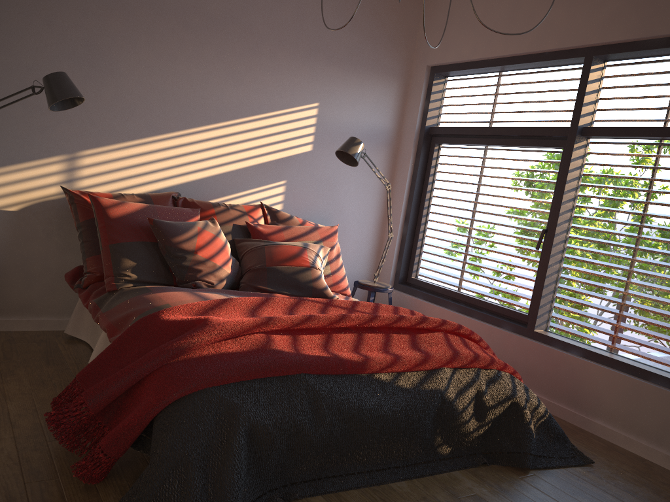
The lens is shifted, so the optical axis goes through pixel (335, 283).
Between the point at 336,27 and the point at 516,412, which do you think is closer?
the point at 516,412

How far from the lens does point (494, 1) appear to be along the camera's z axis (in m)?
4.30

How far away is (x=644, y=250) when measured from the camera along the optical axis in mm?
3497

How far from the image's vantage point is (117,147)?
3876mm

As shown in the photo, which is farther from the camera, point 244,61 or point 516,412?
point 244,61

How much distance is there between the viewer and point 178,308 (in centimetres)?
267

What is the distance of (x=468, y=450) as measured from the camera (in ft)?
9.41

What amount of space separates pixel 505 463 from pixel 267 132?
2.92 m

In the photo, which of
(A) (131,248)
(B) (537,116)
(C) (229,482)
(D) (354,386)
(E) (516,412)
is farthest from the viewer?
(B) (537,116)

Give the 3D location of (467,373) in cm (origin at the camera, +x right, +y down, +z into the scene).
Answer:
(66, 45, 290)

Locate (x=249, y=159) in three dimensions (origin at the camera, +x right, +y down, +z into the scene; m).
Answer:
(-0.65, -0.94, 4.41)

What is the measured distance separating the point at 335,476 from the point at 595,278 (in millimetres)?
2259

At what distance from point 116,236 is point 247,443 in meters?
1.77

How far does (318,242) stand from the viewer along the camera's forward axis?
13.6ft

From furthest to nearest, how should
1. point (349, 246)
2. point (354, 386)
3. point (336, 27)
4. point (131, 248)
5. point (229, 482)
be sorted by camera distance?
point (349, 246) → point (336, 27) → point (131, 248) → point (354, 386) → point (229, 482)

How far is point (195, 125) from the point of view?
4.13 meters

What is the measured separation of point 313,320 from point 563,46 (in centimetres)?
265

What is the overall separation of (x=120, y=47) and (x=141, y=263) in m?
1.49

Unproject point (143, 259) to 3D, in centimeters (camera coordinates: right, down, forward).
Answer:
(-111, -13, 338)

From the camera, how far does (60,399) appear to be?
95.4 inches

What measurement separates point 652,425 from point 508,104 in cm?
248

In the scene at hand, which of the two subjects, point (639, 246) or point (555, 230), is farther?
point (555, 230)

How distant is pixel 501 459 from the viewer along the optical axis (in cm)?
289
